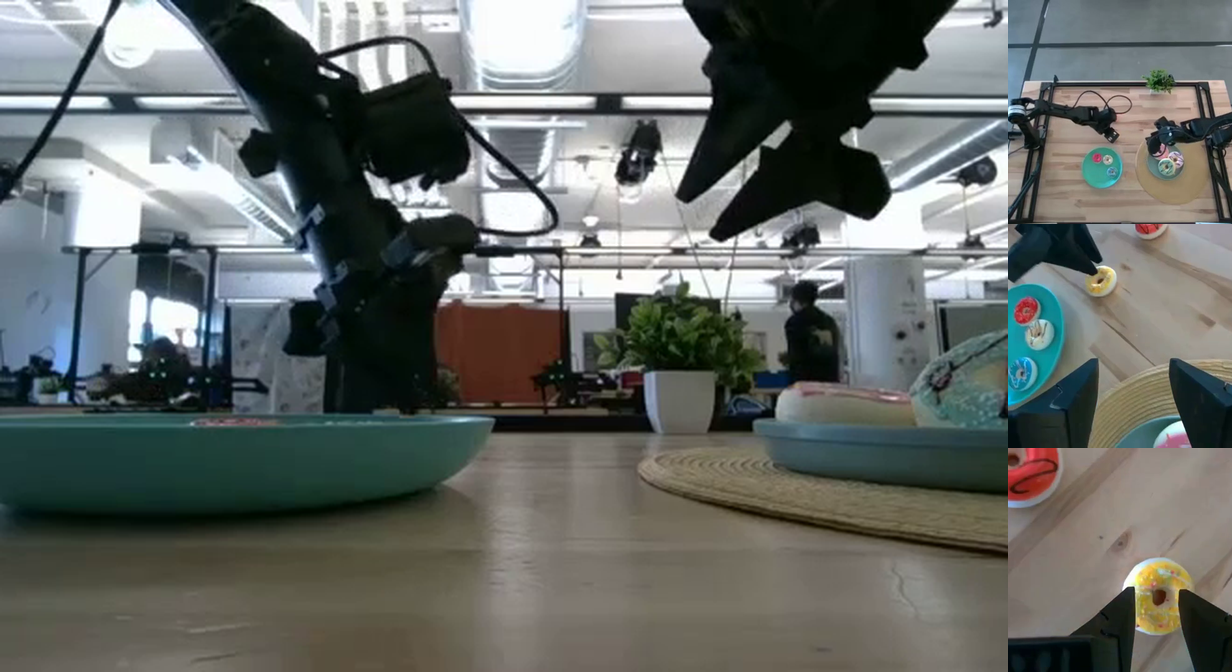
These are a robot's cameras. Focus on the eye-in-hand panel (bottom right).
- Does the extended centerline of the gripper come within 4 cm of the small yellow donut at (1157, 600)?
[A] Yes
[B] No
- A
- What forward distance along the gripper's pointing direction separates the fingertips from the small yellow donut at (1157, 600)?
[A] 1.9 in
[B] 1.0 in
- B
